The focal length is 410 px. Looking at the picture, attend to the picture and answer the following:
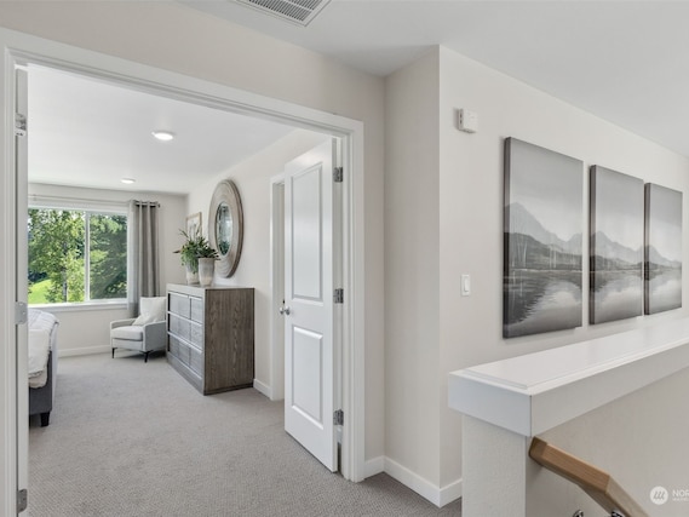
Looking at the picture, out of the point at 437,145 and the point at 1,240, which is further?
the point at 437,145

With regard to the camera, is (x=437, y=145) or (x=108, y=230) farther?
(x=108, y=230)

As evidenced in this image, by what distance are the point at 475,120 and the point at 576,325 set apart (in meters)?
1.68

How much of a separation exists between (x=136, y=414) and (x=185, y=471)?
126 cm

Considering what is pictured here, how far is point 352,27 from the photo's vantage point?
79.1 inches

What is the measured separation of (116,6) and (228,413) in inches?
116

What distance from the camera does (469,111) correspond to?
7.39ft

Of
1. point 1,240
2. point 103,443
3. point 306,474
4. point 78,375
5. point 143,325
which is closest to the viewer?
point 1,240

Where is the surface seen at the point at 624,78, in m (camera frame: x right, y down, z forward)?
(1.75, -1.13, 2.52)

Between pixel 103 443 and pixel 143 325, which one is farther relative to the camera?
pixel 143 325

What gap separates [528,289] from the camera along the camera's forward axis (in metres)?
2.53

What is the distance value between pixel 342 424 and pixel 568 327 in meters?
1.70

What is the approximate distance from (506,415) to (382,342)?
1.68m

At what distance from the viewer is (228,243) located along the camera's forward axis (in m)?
4.94

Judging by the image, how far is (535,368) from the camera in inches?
39.1

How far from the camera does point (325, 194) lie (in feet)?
8.52

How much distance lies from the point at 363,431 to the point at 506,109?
2119mm

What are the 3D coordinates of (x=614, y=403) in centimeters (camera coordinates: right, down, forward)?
(75, 41, 113)

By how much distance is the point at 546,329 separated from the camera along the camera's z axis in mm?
2650

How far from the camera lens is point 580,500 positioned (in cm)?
99

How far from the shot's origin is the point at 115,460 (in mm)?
2663

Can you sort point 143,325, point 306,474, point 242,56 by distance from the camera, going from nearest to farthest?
point 242,56, point 306,474, point 143,325

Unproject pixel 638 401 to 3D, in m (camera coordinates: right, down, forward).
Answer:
(0.90, 0.43, 1.23)
